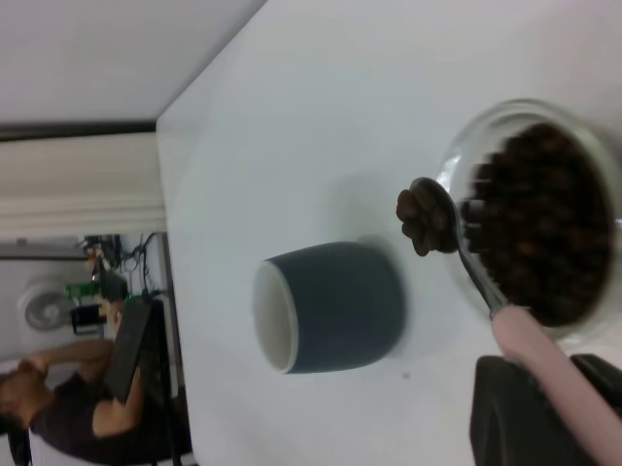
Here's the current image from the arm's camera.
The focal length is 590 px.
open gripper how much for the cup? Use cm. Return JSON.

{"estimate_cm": 11.1}

